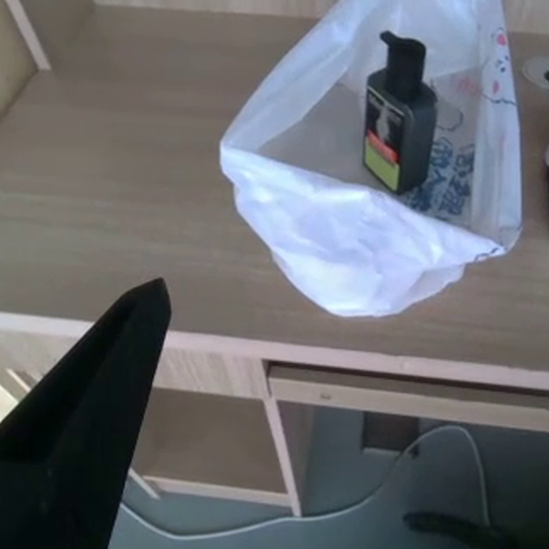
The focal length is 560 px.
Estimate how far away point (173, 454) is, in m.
1.001
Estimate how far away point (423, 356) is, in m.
0.439
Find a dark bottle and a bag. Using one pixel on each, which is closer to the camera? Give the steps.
Dark bottle: at (401, 110), depth ~ 46.1 cm
Bag: at (370, 247), depth ~ 39.1 cm
Compare the depths: 39.1 < 46.1
Closer to the camera: bag
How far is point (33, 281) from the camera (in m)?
0.475
